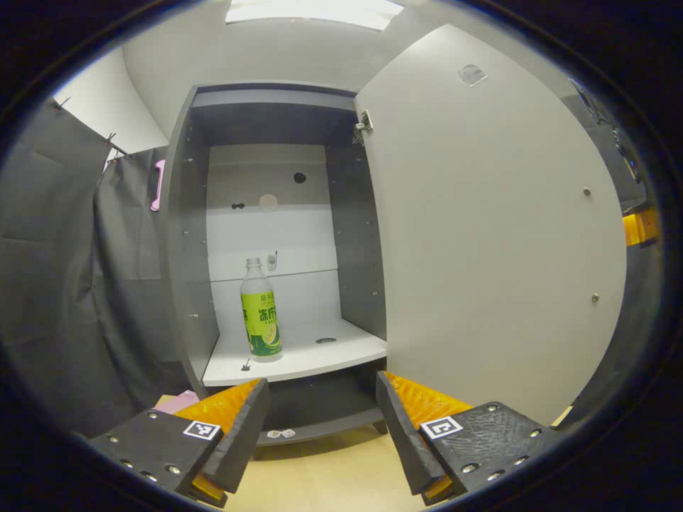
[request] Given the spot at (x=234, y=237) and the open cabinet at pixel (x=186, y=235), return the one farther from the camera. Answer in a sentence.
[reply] Out of the spot at (x=234, y=237) and the open cabinet at pixel (x=186, y=235), the one further from the camera is the spot at (x=234, y=237).
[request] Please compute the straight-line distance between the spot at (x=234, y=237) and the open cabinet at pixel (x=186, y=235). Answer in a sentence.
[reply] The direct distance between the spot at (x=234, y=237) and the open cabinet at pixel (x=186, y=235) works out to 23.0 centimeters.
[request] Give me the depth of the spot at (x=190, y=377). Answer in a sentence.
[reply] Seen from the camera, the spot at (x=190, y=377) lies at a depth of 26.2 centimeters.
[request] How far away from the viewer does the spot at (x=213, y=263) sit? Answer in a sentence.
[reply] In this image, the depth of the spot at (x=213, y=263) is roughly 56.6 centimeters.
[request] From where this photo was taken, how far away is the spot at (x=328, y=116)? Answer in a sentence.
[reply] In camera coordinates, the spot at (x=328, y=116) has a depth of 47.4 centimeters.
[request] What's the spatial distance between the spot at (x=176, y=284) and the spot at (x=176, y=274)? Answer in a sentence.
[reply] The actual distance between the spot at (x=176, y=284) and the spot at (x=176, y=274) is close to 1.8 centimeters.
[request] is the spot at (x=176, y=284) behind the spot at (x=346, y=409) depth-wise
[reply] no
